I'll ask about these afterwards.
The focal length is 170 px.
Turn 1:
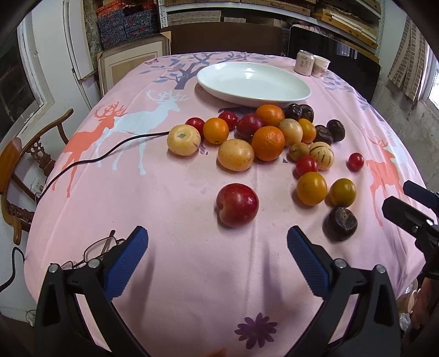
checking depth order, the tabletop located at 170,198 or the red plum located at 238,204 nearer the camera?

the red plum

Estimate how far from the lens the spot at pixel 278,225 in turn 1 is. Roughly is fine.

16 centimeters

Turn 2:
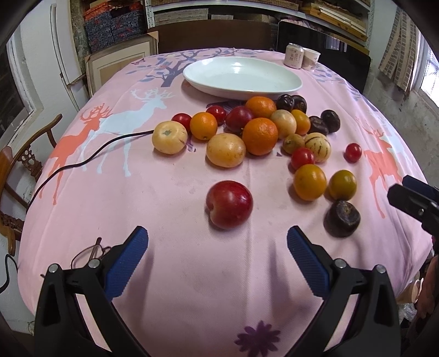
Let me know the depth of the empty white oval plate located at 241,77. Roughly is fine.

34 centimeters

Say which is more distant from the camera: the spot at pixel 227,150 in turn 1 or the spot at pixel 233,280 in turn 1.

the spot at pixel 227,150 in turn 1

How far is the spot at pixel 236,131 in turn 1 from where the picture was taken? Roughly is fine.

25 centimeters

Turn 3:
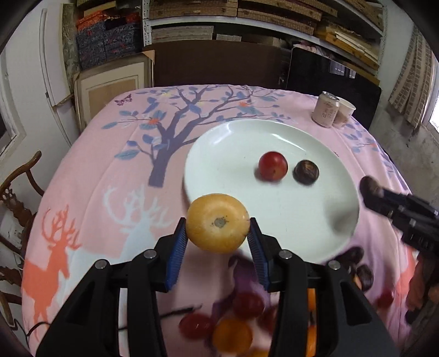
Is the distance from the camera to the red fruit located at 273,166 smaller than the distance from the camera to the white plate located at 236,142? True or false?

true

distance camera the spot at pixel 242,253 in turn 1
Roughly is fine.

15 centimeters

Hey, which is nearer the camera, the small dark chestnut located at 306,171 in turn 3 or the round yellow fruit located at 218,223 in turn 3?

the round yellow fruit

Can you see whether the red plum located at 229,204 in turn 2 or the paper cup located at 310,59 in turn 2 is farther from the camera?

the paper cup

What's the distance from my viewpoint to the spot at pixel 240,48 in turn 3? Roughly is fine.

80 centimeters

